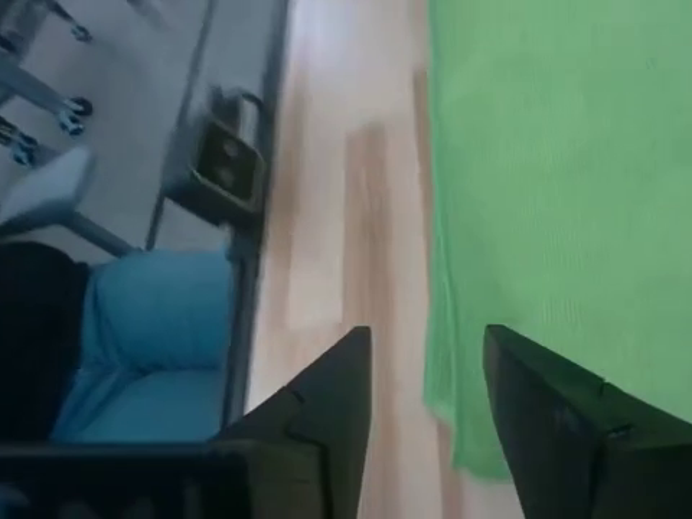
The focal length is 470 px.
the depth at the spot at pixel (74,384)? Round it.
61 centimetres.
